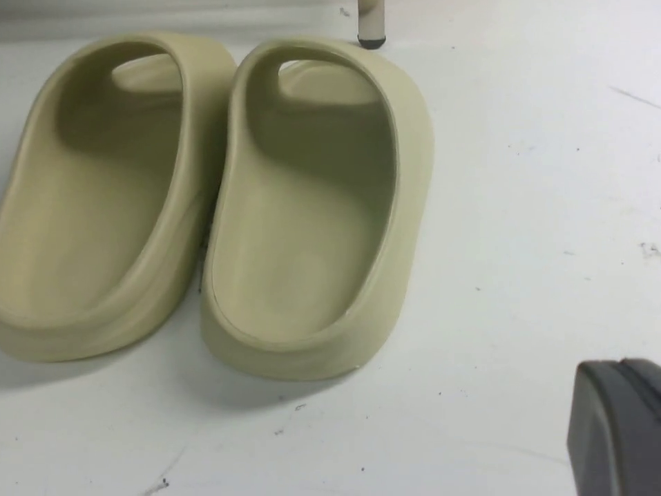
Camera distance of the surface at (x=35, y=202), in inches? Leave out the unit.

12.5

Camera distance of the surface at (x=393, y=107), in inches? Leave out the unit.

11.5

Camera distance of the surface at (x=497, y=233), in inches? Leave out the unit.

12.1

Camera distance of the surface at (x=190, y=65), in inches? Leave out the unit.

12.5

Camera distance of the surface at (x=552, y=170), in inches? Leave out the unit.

13.3

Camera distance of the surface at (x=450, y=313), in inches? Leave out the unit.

10.8

